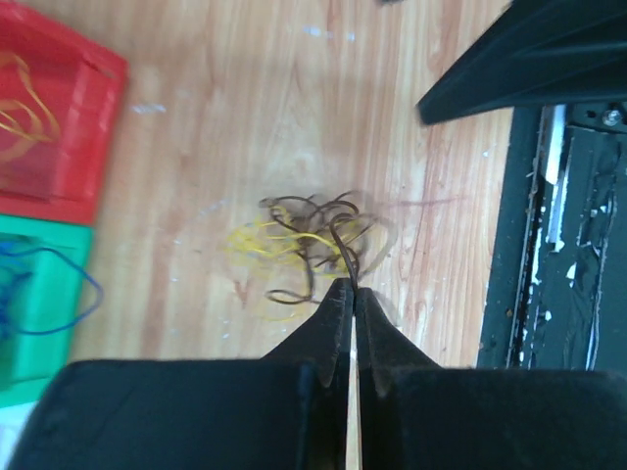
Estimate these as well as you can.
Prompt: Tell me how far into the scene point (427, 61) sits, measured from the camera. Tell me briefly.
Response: About 34.4 cm.

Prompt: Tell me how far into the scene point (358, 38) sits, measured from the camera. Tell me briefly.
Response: About 34.3 cm.

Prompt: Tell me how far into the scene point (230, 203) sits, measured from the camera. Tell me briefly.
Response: About 34.1 cm.

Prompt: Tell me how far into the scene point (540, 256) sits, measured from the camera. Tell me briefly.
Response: About 35.0 cm.

